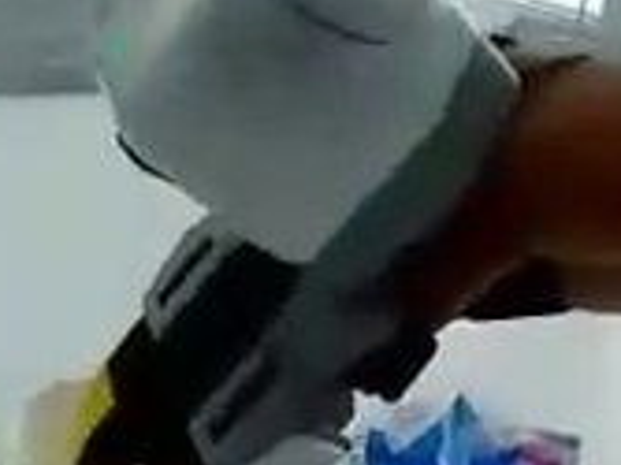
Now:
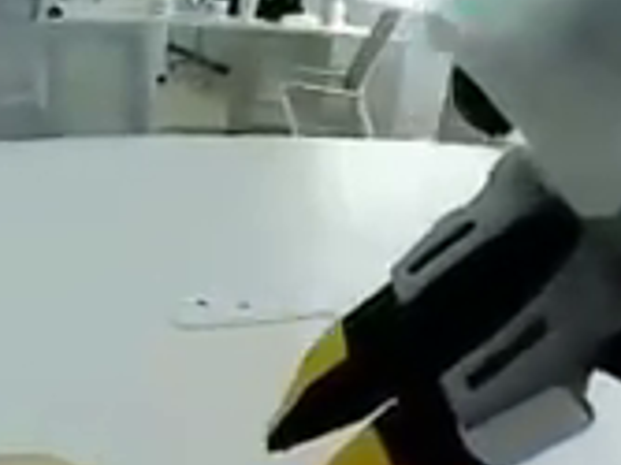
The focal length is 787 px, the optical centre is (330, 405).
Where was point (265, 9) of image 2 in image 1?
out of view
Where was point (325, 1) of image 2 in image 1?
out of view
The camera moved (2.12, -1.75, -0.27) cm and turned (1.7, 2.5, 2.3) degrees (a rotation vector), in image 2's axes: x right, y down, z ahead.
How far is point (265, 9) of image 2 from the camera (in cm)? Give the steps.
In image 1: out of view, so can't triangulate
Depth ≈ 344.8 cm
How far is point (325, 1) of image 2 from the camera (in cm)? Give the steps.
In image 1: out of view, so can't triangulate
Depth ≈ 374.2 cm
